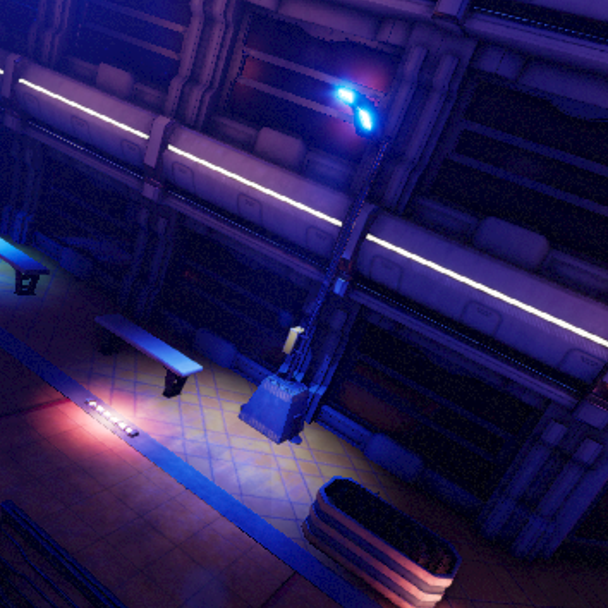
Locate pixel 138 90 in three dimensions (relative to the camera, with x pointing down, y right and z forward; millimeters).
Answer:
(-4970, -3985, 13629)

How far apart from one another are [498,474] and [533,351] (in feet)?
9.28

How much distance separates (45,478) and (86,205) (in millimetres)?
9449

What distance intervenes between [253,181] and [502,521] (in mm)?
8020

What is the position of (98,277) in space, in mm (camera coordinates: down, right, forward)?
(-655, -5598, 14795)

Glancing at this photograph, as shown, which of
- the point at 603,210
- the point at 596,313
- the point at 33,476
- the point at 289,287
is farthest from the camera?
the point at 289,287

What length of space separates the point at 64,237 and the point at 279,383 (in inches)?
342

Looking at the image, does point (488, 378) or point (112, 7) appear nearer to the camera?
point (488, 378)

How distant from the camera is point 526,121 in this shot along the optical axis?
33.1 ft

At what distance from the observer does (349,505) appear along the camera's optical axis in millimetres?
8164

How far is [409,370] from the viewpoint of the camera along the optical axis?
11263 mm

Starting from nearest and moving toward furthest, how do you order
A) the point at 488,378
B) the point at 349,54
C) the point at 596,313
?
the point at 596,313, the point at 488,378, the point at 349,54

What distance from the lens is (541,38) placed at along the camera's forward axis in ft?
29.7

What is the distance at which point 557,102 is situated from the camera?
9.77 metres

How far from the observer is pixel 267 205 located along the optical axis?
11.0m

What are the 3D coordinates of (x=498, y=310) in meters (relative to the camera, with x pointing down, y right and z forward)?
(0.16, 3.12, 9.18)

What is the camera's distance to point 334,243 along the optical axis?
34.3 feet

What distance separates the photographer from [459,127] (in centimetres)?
1048

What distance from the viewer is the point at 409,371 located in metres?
11.3

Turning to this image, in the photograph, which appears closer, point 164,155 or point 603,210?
point 603,210

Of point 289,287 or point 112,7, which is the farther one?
point 112,7

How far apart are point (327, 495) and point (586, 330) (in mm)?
4667

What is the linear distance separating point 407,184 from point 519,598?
742 cm
